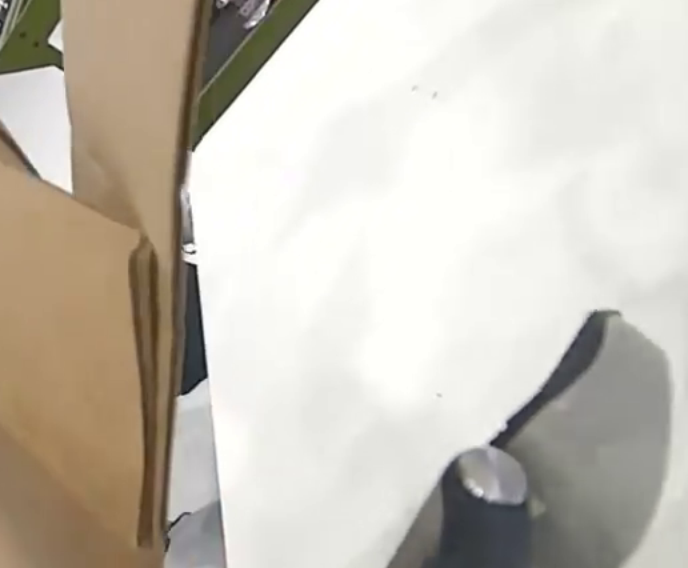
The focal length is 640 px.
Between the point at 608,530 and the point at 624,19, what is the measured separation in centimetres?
33.8

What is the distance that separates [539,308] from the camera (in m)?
0.335

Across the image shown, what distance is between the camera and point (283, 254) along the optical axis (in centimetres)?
49.9

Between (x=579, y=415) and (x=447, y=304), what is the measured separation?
0.283 meters

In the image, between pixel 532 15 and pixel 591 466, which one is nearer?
pixel 591 466

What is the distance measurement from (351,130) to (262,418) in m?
0.224

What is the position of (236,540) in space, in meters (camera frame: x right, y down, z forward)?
(-0.072, 0.171, 0.418)

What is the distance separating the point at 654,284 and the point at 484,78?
17.4 centimetres

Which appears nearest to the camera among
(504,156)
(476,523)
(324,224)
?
(476,523)

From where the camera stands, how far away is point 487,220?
377 millimetres

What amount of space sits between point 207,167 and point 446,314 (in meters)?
0.364

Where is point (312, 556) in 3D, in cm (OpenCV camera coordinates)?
(-1.9, 15.8, 37.2)

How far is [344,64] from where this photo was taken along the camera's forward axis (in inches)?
20.94

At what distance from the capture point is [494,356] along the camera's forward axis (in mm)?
342

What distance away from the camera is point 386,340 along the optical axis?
0.396m

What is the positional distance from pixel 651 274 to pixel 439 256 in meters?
0.114

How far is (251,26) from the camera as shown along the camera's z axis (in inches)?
39.98

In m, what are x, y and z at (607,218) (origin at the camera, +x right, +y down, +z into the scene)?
(0.118, -0.031, 0.328)

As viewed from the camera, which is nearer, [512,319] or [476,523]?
[476,523]

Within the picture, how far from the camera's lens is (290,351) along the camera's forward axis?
453mm

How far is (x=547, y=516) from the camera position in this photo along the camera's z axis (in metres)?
0.085

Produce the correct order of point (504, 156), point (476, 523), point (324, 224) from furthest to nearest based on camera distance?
point (324, 224)
point (504, 156)
point (476, 523)
